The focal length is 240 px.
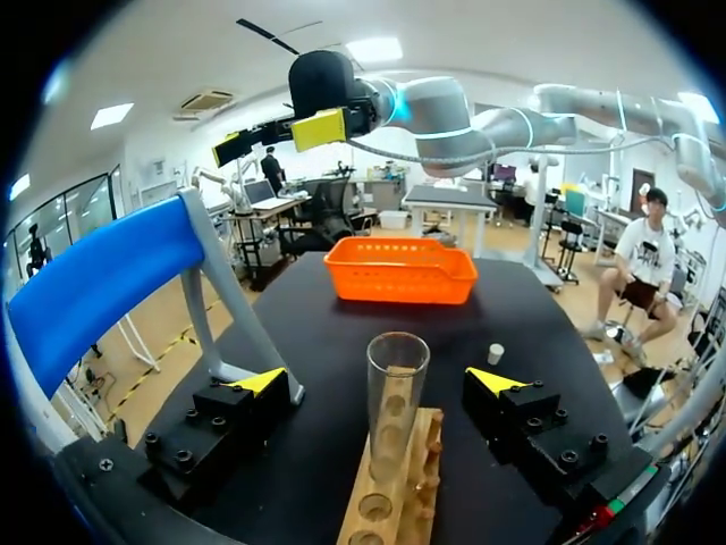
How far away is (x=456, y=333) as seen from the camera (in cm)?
38.7

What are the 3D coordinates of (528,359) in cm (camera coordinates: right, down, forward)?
(24.3, 11.9, 31.3)

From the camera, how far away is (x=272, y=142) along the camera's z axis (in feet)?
0.72

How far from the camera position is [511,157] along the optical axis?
13.420ft

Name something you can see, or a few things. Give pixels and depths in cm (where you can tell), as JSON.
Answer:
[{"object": "small white stopper", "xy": [496, 353], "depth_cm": 30.3}, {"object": "clear test tube", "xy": [397, 392]}, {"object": "wooden rack", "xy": [391, 494]}, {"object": "orange basket", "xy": [399, 271], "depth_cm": 43.0}]

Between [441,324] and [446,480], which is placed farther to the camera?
[441,324]

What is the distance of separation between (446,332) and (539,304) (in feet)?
0.81

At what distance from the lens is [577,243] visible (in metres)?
1.86

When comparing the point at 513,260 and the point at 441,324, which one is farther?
the point at 513,260

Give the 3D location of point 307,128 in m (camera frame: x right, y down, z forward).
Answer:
(-0.044, -0.102, 0.130)

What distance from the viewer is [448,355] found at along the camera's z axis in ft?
1.12

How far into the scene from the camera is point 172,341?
1.43m

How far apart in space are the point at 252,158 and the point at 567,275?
4187mm

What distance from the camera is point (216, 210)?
260.5 centimetres

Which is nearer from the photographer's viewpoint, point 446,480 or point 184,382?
point 446,480

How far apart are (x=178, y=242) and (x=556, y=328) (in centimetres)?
57.7

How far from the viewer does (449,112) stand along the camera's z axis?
0.28 meters

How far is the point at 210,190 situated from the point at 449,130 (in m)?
5.46
